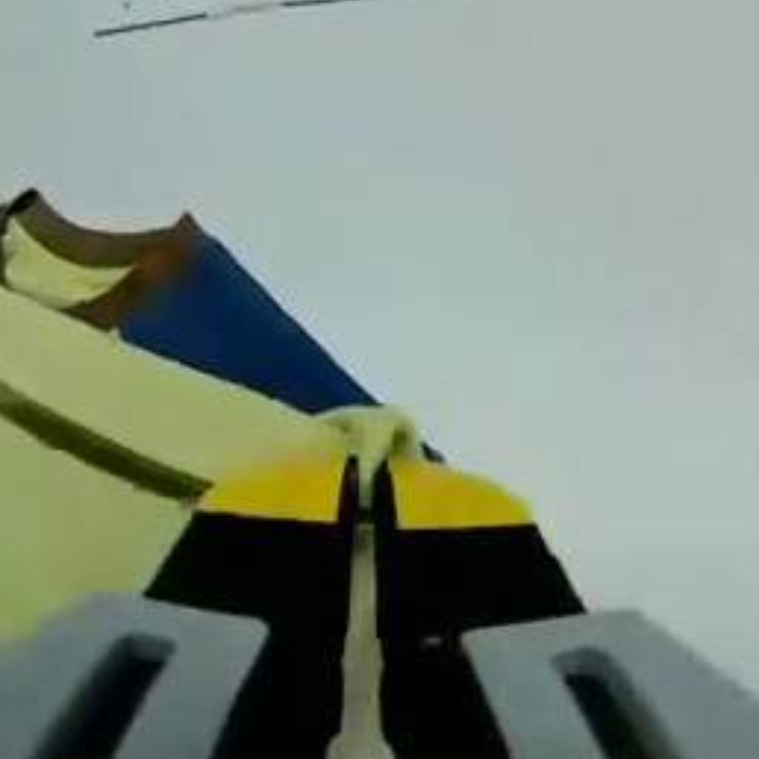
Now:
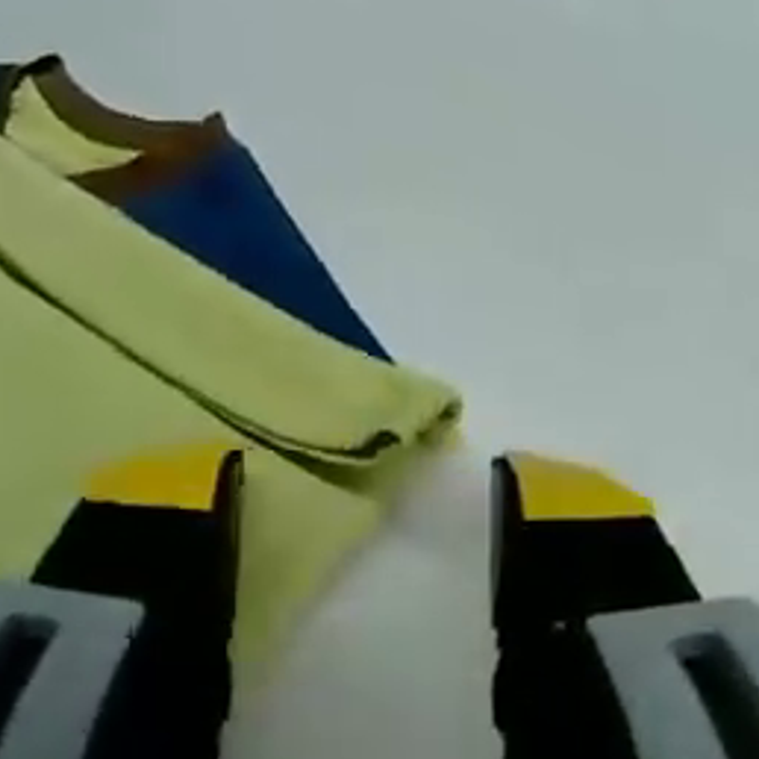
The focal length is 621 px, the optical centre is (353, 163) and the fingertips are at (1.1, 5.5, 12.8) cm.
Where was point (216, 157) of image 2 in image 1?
[195, 258]
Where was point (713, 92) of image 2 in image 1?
[666, 44]
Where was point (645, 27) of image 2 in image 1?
[587, 0]
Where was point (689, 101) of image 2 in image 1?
[644, 60]
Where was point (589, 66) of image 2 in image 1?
[538, 56]
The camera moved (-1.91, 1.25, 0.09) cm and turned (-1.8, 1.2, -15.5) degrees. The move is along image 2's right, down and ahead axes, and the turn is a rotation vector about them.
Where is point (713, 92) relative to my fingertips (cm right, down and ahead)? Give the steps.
Same point in image 1: (666, 44)
Lens distortion: too large to triangulate
Depth by eye ≈ 21.1 cm
Right of the camera ≈ 13.9 cm
Down from the camera ≈ -2.7 cm
From the fingertips = (right, down, depth) - fingertips = (13.9, -2.7, 21.1) - (1.1, 5.5, 12.8) = (12.8, -8.2, 8.3) cm
Between the fingers? no
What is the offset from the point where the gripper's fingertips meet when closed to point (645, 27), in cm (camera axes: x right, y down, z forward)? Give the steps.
Same point in image 1: (587, 0)
Lens distortion: too large to triangulate
Depth by eye ≈ 24.7 cm
Right of the camera ≈ 12.8 cm
Down from the camera ≈ -6.0 cm
From the fingertips = (right, down, depth) - fingertips = (12.8, -6.0, 24.7) - (1.1, 5.5, 12.8) = (11.7, -11.5, 11.9) cm
Between the fingers? no
